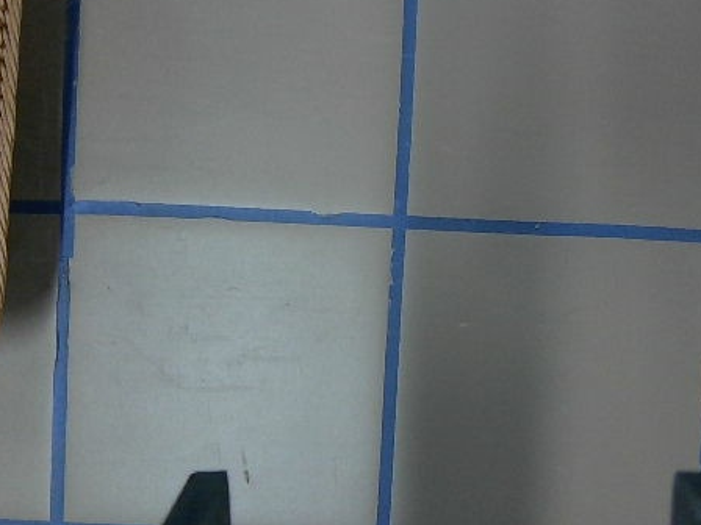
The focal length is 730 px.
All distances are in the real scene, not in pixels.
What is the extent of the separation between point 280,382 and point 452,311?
0.448 feet

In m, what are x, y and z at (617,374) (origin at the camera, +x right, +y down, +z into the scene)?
(0.199, 0.083, 0.535)

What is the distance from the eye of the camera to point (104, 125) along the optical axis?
527mm

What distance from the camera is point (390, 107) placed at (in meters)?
0.522

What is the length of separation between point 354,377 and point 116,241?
7.83 inches

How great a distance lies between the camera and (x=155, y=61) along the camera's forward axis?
523 mm

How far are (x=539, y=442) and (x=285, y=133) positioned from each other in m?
0.296

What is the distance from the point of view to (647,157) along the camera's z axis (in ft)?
1.710

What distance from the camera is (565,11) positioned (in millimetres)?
513

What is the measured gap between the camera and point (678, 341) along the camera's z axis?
53.2 centimetres

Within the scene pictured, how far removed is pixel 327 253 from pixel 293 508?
19.1 cm

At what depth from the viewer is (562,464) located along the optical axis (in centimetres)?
54.2

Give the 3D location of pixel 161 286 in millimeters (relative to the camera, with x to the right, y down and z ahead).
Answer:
(-136, 17, 536)

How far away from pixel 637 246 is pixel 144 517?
415mm

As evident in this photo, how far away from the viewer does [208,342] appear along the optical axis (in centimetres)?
53.9

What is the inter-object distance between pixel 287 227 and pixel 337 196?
4.3 cm

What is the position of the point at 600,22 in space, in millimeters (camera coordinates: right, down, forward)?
(182, -175, 514)

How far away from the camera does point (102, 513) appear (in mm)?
551
